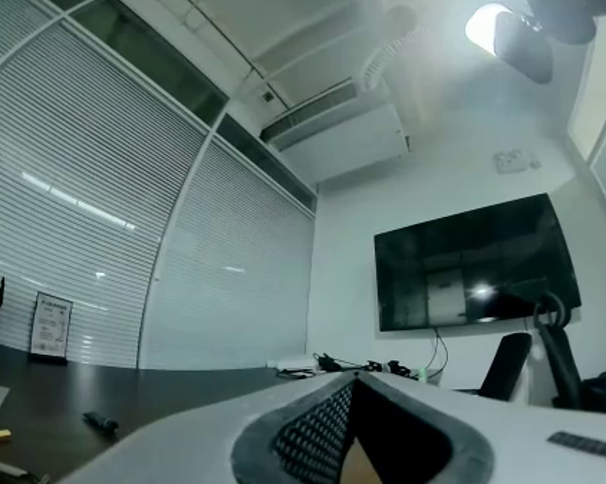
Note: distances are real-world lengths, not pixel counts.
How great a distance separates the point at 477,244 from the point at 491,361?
0.747m

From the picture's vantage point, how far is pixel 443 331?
1.141 meters

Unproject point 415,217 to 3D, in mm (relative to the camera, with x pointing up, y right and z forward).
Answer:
(222, 927, 1644)

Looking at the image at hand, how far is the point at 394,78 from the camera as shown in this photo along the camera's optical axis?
1640mm

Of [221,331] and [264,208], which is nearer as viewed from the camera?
[221,331]

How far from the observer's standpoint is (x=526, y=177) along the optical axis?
1.163 metres

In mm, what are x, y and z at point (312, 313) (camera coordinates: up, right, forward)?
(-636, 69, 1865)

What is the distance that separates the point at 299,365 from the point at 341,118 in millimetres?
1852

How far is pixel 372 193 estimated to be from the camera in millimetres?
2038

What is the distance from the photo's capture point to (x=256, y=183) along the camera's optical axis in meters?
1.746

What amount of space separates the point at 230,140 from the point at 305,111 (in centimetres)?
62.5

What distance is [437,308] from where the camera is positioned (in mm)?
1077

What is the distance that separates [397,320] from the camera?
122.2 centimetres

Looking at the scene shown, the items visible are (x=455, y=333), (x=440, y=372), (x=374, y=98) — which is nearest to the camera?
(x=440, y=372)

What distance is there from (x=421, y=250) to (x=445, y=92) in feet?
5.613

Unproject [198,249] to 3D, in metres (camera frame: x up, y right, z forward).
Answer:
(-0.034, -0.615, 1.272)

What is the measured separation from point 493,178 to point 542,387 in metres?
1.597

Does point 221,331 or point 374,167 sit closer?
point 221,331

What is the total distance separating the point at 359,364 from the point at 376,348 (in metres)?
0.186

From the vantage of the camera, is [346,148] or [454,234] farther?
[346,148]

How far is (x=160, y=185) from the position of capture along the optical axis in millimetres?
1150

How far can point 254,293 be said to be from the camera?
1.516m

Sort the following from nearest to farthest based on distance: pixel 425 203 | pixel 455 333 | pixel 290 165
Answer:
pixel 455 333 < pixel 425 203 < pixel 290 165
